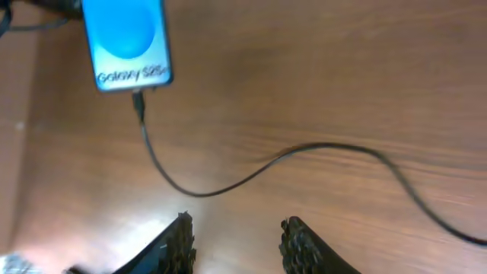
> Distance from the jaw tips to the phone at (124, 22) along the approach axis? Tell me briefly.
17.1 cm from the fingertips.
> In this wrist-cam shot, is the phone right of the fingers?
No.
> What vertical correction in the tool frame aligns the tool tip with the phone? Tell me briefly.
Should be 7.3 cm up.
